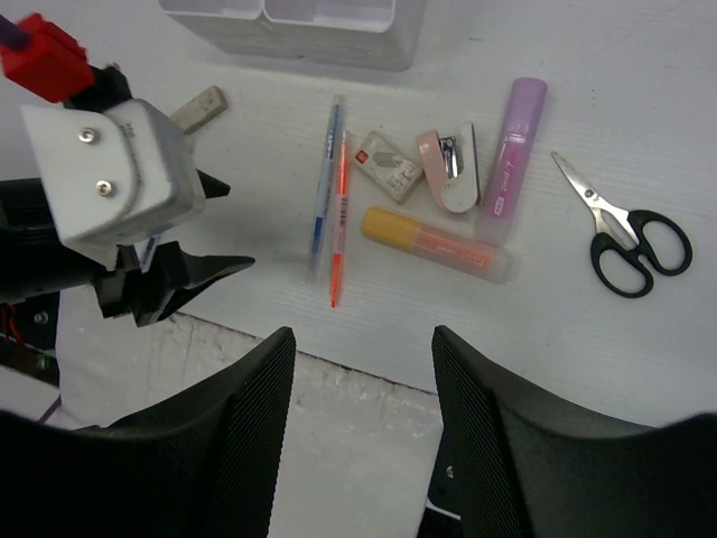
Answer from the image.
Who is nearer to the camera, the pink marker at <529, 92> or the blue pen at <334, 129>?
The pink marker is the nearer one.

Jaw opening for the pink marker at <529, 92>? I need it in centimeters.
2 centimeters

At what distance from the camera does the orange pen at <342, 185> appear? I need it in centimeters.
About 36 centimeters from the camera.

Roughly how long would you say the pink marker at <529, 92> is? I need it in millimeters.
It measures roughly 116 millimeters.

